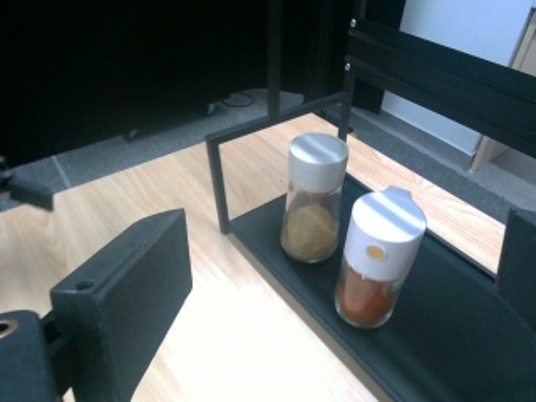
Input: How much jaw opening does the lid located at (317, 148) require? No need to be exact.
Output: 2in
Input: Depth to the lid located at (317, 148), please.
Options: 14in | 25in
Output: 14in
